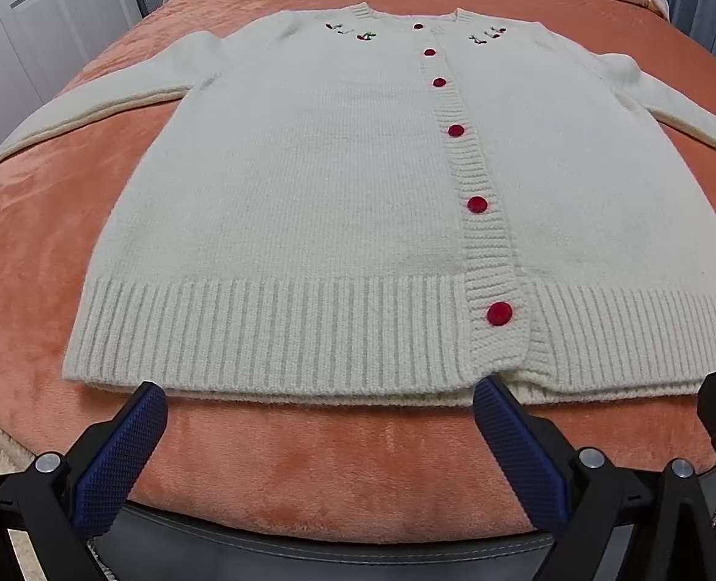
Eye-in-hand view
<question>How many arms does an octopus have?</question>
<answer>Eight arms</answer>
<question>What distance separates the surface at (537,383) from the camera? Use a full sentence.</question>
<answer>The distance between the lens and the surface at (537,383) is 6.5 inches.</answer>
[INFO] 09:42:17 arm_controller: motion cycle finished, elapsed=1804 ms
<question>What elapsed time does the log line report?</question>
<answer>The log line reports an elapsed time of 1804 ms.</answer>
<question>Say which is nearer to the lens: the surface at (387,24) or the orange blanket seen at (13,266). Use a full sentence.</question>
<answer>Of the surface at (387,24) and the orange blanket seen at (13,266), the lower depth value goes to the orange blanket seen at (13,266).</answer>
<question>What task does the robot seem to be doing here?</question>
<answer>Probably folding or straightening clothing</answer>
<question>Work out how far the cream cardigan seen at (319,192) is from the camera's viewpoint. Use a full sentence.</question>
<answer>The photo places the cream cardigan seen at (319,192) at a depth of 9.1 inches.</answer>
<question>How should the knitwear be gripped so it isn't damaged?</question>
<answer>Pinch the thick ribbed hem gently and lift slowly so the knit doesn't stretch or snag.</answer>
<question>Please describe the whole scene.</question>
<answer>A cream knitted cardigan with red buttons and small embroidered details near the neck is spread out on a soft orange surface. Dark gripper fingers with blue pads reach in from the bottom of the view. Parts of a pale panelled surface show in the upper left corner.</answer>
